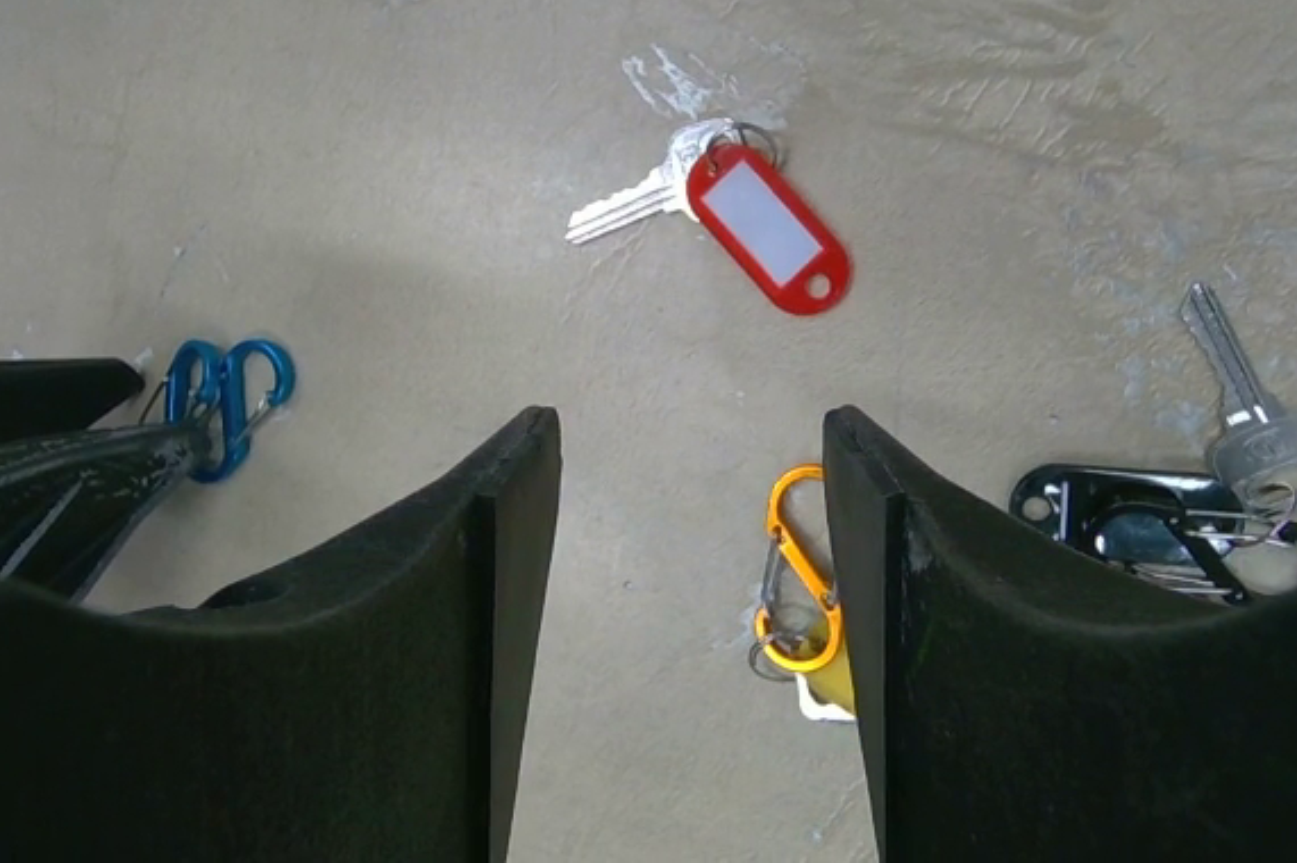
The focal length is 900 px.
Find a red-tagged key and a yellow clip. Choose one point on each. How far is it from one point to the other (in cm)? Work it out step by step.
Red-tagged key: pixel (739, 194), depth ≈ 22.0 cm
Yellow clip: pixel (784, 546), depth ≈ 22.1 cm
Offset in the image plane ≈ 8.8 cm
Depth offset = 22.1 - 22.0 = 0.1 cm
Straight-line distance = sqrt(offset in the image plane^2 + depth offset^2) = sqrt(8.8^2 + 0.1^2) = 8.8 cm
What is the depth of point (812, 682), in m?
0.23
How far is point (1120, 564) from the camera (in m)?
0.20
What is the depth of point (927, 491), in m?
0.10
